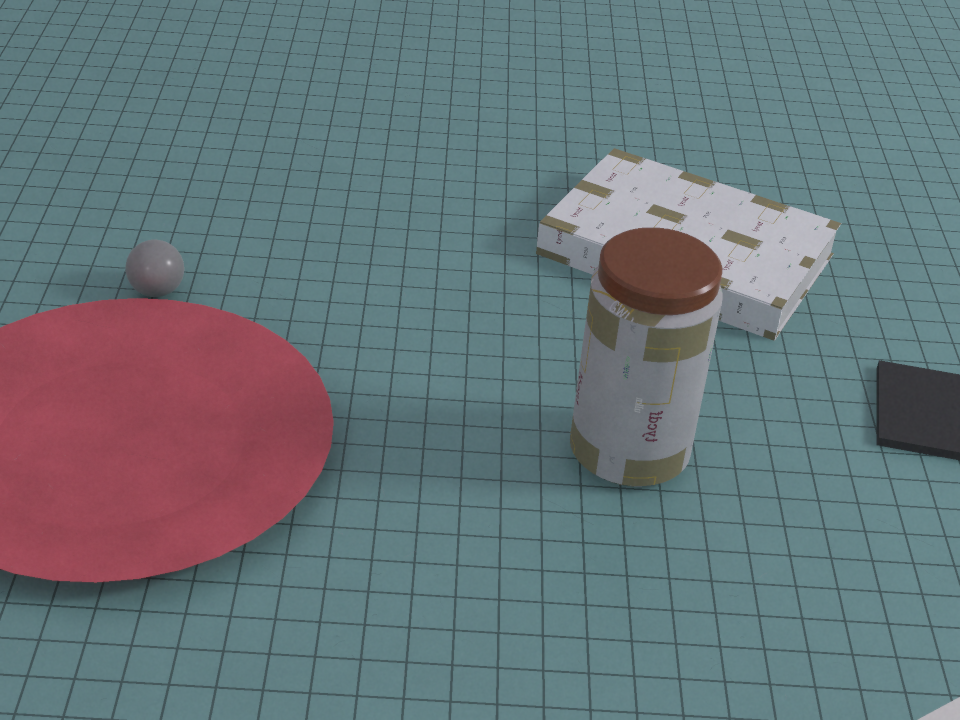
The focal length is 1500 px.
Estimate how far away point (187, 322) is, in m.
1.004
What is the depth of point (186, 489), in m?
0.892
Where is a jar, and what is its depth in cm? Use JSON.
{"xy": [645, 355], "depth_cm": 85.5}
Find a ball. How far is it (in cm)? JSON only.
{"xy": [154, 268], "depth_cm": 101.8}
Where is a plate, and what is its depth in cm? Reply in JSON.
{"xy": [149, 437], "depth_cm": 92.6}
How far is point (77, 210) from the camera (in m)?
1.123
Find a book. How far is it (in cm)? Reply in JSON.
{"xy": [716, 213], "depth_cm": 112.5}
